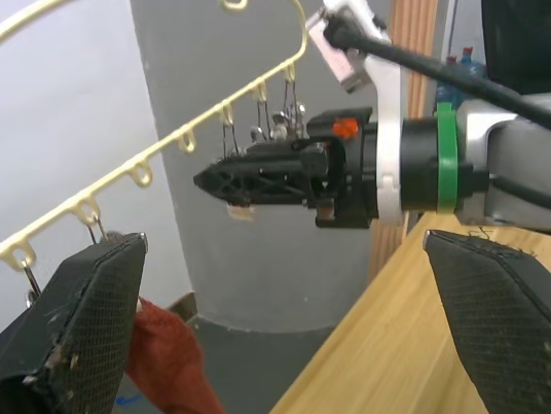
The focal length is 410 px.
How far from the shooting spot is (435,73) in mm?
141

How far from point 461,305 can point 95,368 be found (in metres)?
0.076

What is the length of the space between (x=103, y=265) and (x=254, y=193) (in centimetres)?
14.3

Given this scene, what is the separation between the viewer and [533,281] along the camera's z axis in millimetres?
72

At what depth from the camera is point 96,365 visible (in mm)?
68

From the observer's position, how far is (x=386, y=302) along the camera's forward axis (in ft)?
1.418

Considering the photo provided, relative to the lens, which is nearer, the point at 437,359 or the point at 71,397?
the point at 71,397

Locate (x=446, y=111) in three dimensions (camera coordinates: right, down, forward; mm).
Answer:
(83, -46, 200)

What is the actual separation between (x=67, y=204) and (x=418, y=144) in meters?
0.158

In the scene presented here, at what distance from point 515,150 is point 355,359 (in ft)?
0.836

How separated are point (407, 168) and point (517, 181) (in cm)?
4.6

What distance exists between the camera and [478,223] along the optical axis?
20.6cm

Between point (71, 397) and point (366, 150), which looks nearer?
point (71, 397)

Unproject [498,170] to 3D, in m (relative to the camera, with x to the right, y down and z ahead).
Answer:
(0.100, -0.016, 0.185)

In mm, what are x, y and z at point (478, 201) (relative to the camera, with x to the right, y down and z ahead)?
(95, -3, 193)

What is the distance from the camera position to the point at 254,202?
0.719ft

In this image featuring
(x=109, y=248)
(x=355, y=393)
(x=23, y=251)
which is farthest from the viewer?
(x=355, y=393)

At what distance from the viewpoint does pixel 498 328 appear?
7.6 cm

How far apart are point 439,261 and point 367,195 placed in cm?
10.4

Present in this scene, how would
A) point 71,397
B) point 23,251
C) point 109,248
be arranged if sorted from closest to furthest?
point 71,397
point 109,248
point 23,251

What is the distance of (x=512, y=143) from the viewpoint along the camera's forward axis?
0.178 metres

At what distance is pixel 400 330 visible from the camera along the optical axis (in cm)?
39.9

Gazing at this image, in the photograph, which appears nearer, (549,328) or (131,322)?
(549,328)
